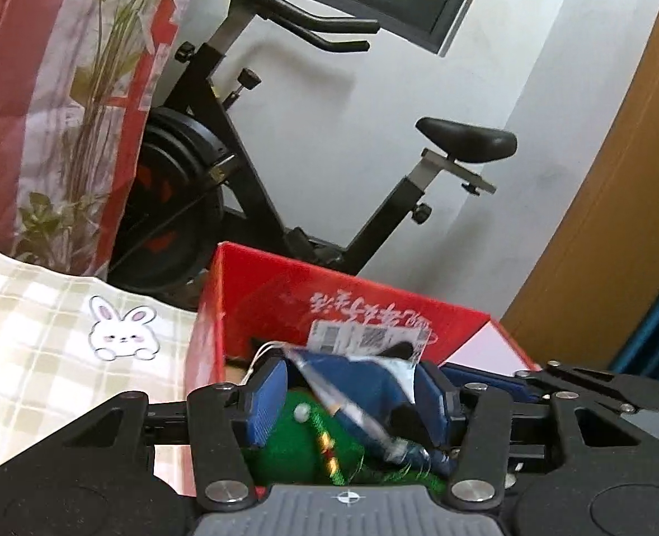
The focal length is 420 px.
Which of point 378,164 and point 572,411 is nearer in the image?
point 572,411

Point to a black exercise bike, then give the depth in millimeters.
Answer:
(250, 194), 1000 millimeters

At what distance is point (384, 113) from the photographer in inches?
46.50

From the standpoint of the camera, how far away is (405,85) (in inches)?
45.13

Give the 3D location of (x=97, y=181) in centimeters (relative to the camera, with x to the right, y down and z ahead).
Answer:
(-45.3, -16.7, 71.7)

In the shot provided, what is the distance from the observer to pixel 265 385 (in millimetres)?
115

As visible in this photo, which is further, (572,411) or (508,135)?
(508,135)

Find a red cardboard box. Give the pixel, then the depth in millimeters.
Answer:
[268,282], 359 millimeters

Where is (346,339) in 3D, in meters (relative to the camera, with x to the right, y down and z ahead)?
(0.016, 0.069, 0.405)

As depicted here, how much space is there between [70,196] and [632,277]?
1101mm

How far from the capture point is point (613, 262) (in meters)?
0.690

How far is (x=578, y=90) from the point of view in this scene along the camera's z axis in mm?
848

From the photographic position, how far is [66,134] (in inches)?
21.83

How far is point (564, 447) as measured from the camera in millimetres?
67

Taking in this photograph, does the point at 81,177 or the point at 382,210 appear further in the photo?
the point at 382,210

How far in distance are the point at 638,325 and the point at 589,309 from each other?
0.530 feet

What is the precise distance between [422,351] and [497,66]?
41.45 inches

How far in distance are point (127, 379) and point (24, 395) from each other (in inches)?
3.74

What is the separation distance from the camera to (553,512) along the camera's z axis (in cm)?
4.9
